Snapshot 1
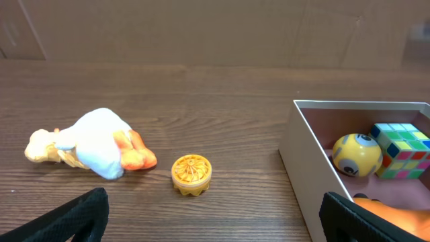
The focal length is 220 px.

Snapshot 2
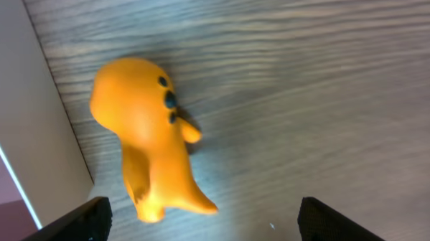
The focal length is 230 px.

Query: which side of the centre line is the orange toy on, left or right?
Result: Left
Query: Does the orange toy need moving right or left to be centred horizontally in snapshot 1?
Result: Left
